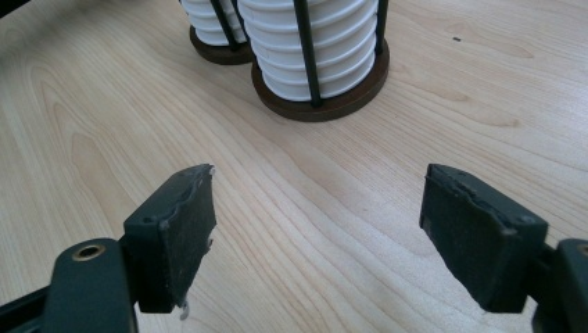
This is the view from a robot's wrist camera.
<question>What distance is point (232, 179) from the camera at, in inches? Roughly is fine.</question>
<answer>8 in</answer>
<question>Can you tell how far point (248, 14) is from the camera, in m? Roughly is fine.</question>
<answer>0.17 m</answer>
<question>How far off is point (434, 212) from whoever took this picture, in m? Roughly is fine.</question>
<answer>0.09 m</answer>
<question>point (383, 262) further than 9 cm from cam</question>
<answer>yes</answer>
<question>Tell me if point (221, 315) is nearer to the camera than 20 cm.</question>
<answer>yes</answer>
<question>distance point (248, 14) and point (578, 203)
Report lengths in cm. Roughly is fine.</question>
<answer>21 cm</answer>
